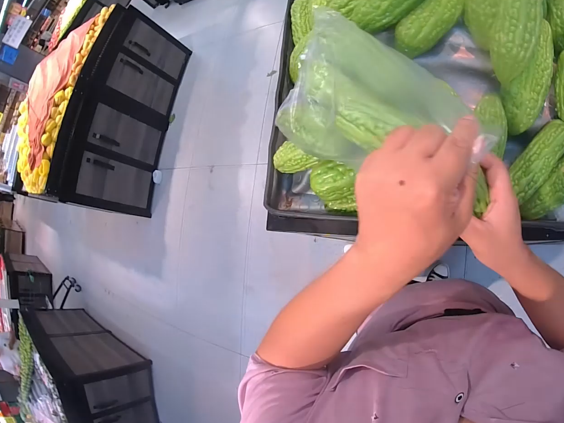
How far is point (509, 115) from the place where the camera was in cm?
28.3

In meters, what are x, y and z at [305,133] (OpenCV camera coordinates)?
(0.030, -0.105, 0.368)

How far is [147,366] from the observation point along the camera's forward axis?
1827 millimetres

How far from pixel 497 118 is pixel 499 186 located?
6.24 inches

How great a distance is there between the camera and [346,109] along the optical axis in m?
0.282

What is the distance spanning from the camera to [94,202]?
162.3 cm

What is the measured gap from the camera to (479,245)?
0.221 metres

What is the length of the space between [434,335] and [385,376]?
0.270 feet

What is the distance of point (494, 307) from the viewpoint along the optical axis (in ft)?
0.979

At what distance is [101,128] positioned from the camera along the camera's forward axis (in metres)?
1.589

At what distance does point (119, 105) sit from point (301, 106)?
1927mm

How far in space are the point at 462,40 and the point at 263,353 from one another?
0.529m

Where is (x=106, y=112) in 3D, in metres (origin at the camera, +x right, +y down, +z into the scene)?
(-1.267, -0.660, 1.609)

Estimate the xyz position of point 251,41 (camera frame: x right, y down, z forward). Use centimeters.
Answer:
(-28.6, -135.1, 194.3)

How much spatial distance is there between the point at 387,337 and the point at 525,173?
303 millimetres

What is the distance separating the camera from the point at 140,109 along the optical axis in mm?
1875

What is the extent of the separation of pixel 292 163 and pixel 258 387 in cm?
35.7

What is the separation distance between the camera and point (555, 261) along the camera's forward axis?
31.16 inches
